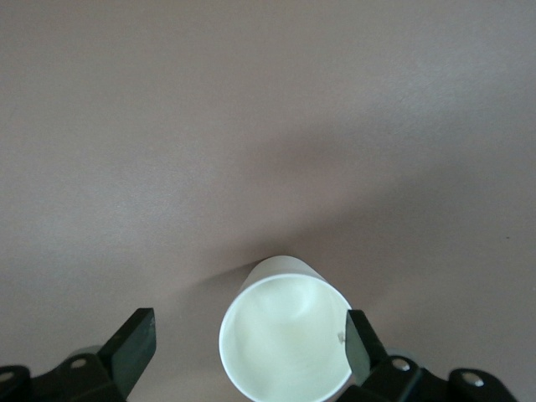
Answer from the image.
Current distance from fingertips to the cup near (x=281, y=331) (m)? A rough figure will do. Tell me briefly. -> The cup near (x=281, y=331) lies roughly 0.09 m from the fingertips.
